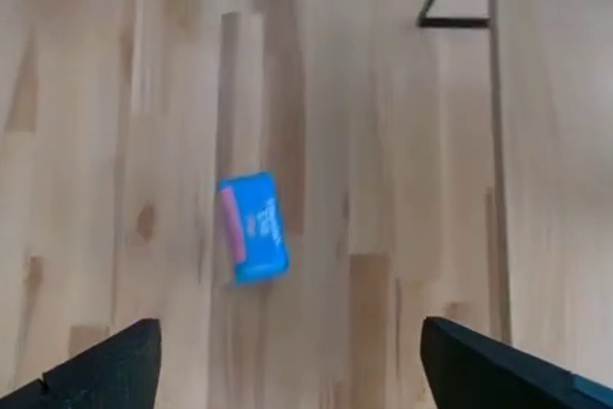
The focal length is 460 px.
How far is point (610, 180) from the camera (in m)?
0.303
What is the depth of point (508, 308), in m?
0.296
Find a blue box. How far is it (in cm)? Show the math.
Position in the image: (253, 225)
Edge pixels: (245, 174), (264, 279)
Apparent span = √((264 - 245)² + (279 - 174)²) = 107 px
Real span ≈ 7.6 cm
Depth = focal length · real span / apparent span = 460 · 7.6 / 107 = 32.7 cm
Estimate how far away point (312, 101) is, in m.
0.466
